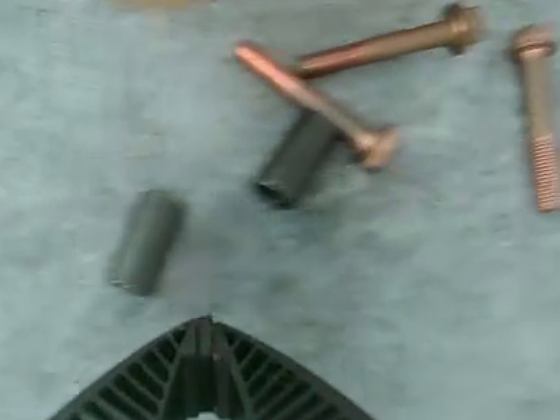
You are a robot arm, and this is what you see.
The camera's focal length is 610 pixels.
[request] Determine the physical width of the lone sleeve. No need to be exact.
[reply] 2 cm.
[request] How long is it, the lone sleeve? No need to be exact.
[reply] 4 cm.
[request] How far away from the viewer does the lone sleeve sit? No need to be exact.
[reply] 21 cm.
